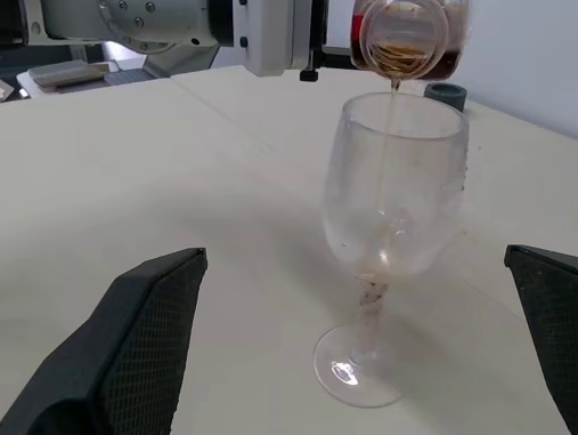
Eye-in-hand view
> How far is the spot at pixel <530, 118> located from the drink seen at <385, 162> (mm)?
608 mm
> What distance separates the spot at pixel <211, 224> from the spot at pixel <299, 64> (mm)?
221 mm
> Find the distance between the drink seen at <385, 162> and the camera. (Unit: mm)
202 mm
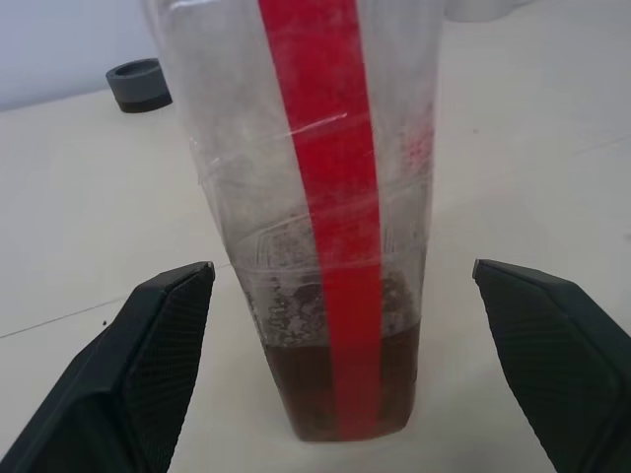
> How far is the spot at pixel <362, 270> located from the reddish-brown drink seen at <297, 395> (mm)?
48 mm
> What distance separates the spot at pixel <14, 451> from the spot at pixel <413, 427> (mm)?
107 mm
> Find the distance between the spot at pixel <594, 455> and the camera. (Unit: mm)
61 mm
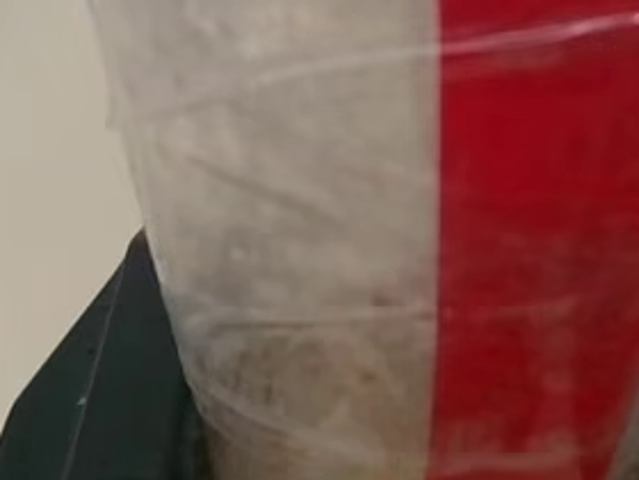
> How far is the spot at pixel <265, 478> located from the spot at pixel <7, 449> (mm)?
18 mm
> What distance separates the spot at pixel <103, 316> from the spot at pixel <46, 414> (mm)?
10 mm
> Find the distance between the spot at pixel <569, 476> and the camera. (Unit: mm)
63 mm
